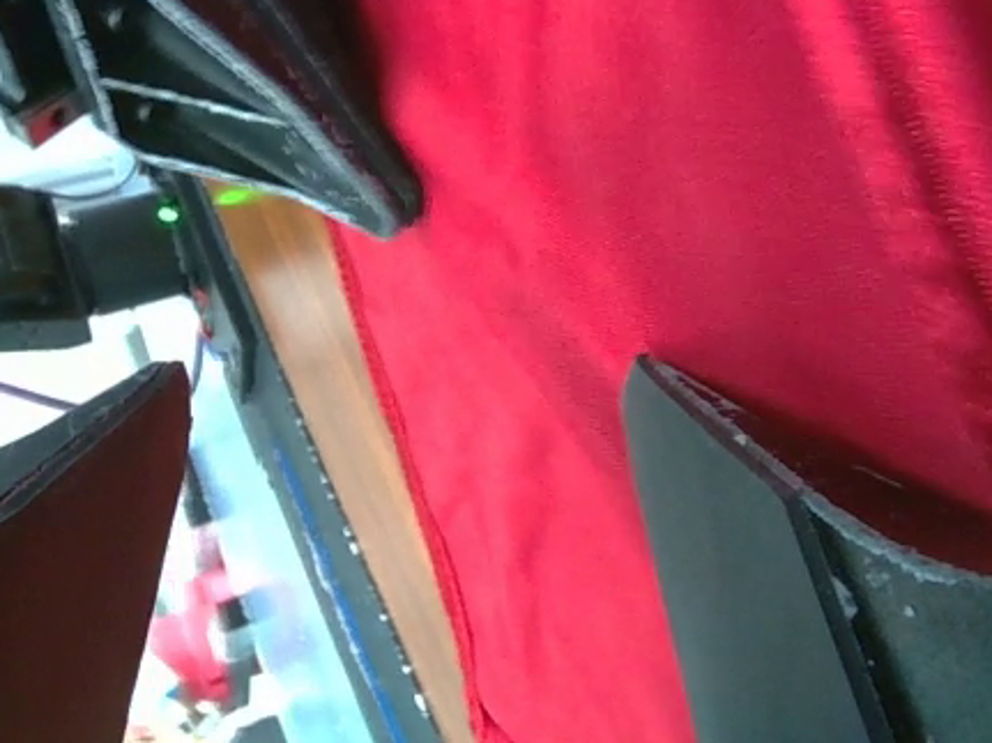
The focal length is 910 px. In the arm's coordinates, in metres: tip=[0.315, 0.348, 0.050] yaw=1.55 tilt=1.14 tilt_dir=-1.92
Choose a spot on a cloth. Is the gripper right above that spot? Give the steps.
Cloth: at (730, 65)
Where the gripper would land: (587, 316)
Error right in the image ~ 0.023 m
Error up in the image ~ 0.054 m
Image right, in the arm's axes = (cos(yaw), sin(yaw)) = (cos(1.55), sin(1.55)) = (0.021, 1.000)
Image up, in the arm's axes = (-sin(yaw), cos(yaw)) = (-1.000, 0.021)
Move = error right * image right + error up * image up = 0.023 * (0.021, 1.000) + 0.054 * (-1.000, 0.021) = (-0.054, 0.024) m
Target = tip + move = (0.315, 0.348) + (-0.054, 0.024) = (0.261, 0.372) m
Length of the move = sqrt((-0.054)**2 + 0.024**2) = 0.059 m
Lined up (within 0.02 m)? 0.059 >= 0.02, so no
